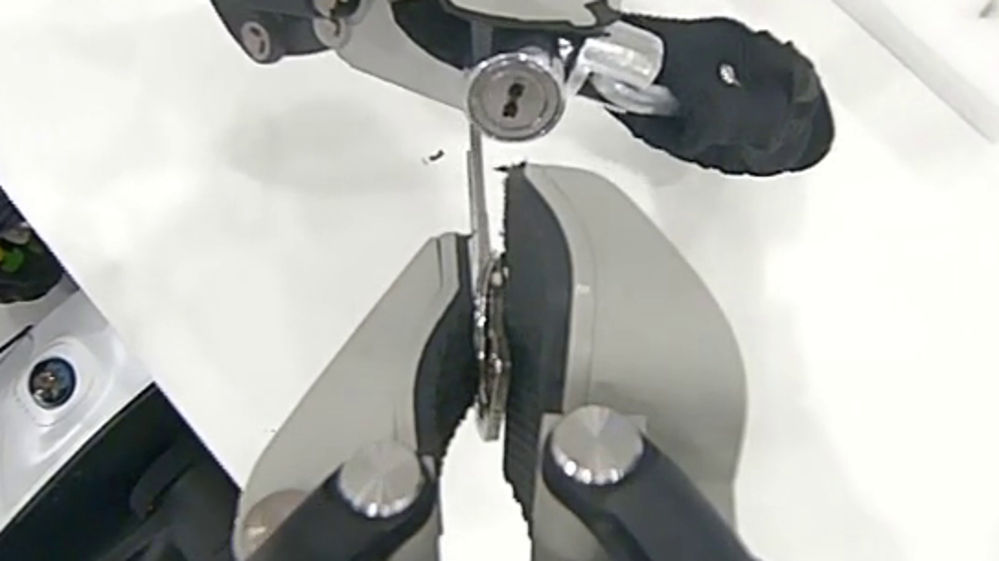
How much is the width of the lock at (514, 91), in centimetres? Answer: 2
